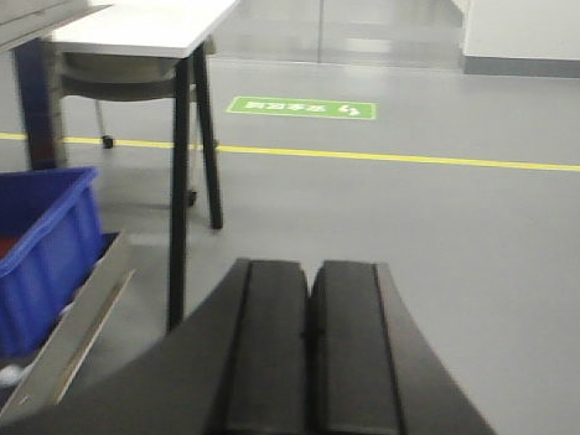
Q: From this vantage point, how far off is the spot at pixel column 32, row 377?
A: Roughly 107 cm.
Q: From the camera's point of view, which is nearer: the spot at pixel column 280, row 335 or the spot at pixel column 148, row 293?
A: The spot at pixel column 280, row 335.
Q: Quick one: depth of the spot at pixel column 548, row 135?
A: Roughly 296 cm.
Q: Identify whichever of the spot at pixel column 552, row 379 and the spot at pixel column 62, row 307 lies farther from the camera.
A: The spot at pixel column 552, row 379.
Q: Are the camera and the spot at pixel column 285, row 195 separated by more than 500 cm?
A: No.
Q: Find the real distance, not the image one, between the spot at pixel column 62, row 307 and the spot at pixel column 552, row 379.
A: Roughly 105 cm.
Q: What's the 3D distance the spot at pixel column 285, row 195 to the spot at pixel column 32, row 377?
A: Roughly 132 cm.
